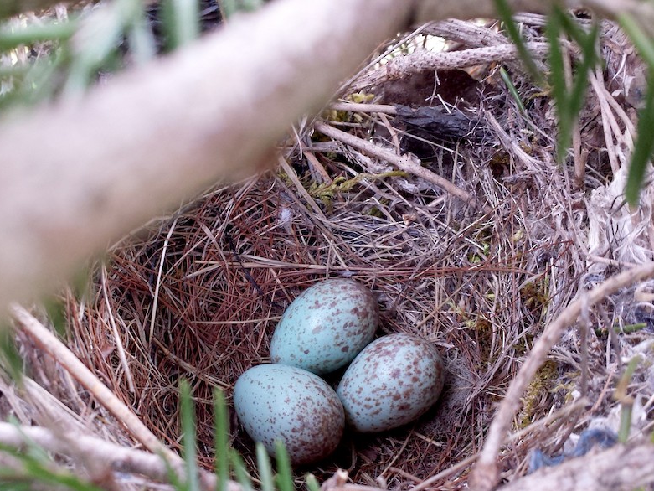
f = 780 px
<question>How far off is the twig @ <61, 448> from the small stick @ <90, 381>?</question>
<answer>The distance is about 40mm.</answer>
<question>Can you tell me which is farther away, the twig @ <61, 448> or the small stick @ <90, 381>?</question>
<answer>That would be the small stick.</answer>
